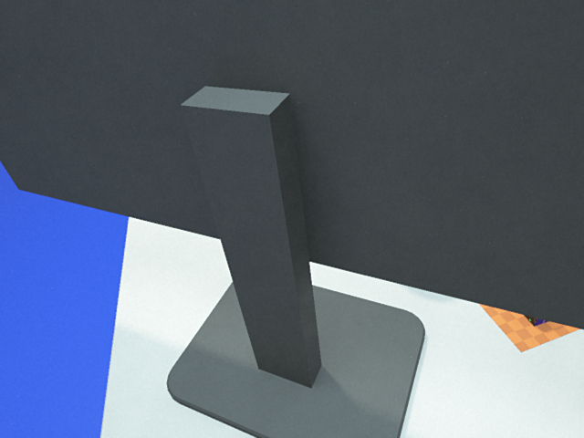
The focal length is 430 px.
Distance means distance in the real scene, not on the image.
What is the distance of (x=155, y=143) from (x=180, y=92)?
5.5 cm

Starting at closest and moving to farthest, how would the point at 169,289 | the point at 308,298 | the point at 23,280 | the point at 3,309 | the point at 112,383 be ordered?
the point at 308,298 → the point at 112,383 → the point at 169,289 → the point at 3,309 → the point at 23,280

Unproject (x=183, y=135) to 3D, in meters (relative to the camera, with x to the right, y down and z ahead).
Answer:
(-0.073, -0.056, 0.286)

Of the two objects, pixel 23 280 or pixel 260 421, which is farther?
pixel 23 280

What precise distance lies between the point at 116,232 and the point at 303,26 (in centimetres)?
165.7

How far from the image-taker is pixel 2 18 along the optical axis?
28.8cm

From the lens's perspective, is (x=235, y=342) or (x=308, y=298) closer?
(x=308, y=298)

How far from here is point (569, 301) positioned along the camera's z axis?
0.789 ft

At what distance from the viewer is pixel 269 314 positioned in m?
0.33

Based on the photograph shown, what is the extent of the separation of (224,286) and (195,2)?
1.131 feet

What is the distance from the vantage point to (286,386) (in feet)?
1.28

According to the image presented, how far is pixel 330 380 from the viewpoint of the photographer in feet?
1.28

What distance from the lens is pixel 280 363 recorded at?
38.0 cm

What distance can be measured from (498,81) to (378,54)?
5.4cm

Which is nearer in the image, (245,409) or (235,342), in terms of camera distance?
(245,409)

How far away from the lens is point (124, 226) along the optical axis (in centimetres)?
171.9

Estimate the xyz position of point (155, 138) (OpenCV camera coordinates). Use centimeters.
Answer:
(-9.6, -5.7, 30.0)

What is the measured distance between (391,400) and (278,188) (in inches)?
9.26

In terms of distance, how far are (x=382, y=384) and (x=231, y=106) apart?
283 millimetres

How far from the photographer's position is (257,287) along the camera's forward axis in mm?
317

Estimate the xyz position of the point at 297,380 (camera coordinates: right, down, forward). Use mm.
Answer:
(5, 147, 387)

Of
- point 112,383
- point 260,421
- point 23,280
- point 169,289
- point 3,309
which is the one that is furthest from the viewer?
point 23,280

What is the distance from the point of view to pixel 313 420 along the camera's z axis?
1.193 feet
